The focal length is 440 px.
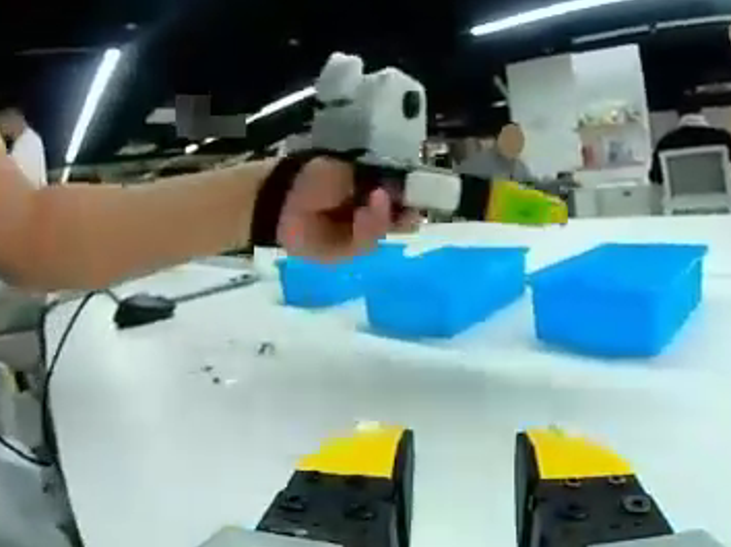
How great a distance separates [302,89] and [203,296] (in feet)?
14.681

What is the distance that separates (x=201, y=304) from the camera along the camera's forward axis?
25.89 inches

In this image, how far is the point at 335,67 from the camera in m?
0.280

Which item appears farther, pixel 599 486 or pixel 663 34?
pixel 663 34

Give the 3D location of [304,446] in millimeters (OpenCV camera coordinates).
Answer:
(-39, 102, 242)

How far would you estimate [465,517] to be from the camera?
0.164 metres

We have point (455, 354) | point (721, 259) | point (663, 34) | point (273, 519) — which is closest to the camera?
point (273, 519)

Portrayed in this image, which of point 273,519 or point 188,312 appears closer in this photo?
point 273,519

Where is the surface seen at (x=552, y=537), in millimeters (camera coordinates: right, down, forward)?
(30, 49, 63)

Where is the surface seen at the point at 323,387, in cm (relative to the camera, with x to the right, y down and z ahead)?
(-3.4, 8.5, 32.2)

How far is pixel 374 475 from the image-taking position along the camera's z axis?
8.4 cm

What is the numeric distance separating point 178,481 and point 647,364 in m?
0.306

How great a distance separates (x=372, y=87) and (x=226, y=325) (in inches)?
14.17

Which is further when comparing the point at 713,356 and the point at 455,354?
the point at 455,354

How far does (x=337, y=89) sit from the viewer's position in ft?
0.911

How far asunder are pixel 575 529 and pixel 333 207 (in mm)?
251

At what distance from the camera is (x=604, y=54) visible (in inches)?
131.26

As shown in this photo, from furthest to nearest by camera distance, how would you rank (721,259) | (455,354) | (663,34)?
1. (663,34)
2. (721,259)
3. (455,354)

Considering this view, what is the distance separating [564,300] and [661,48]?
4.951 m

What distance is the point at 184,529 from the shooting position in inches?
6.72

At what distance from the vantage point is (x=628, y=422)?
0.644ft

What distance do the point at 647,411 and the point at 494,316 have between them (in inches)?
8.87

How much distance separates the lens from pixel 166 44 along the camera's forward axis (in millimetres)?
3595
